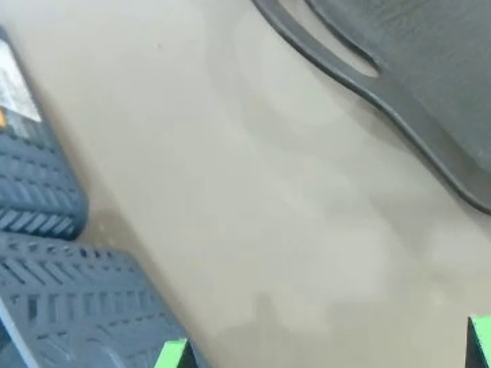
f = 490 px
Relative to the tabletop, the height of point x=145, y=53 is 0 cm.
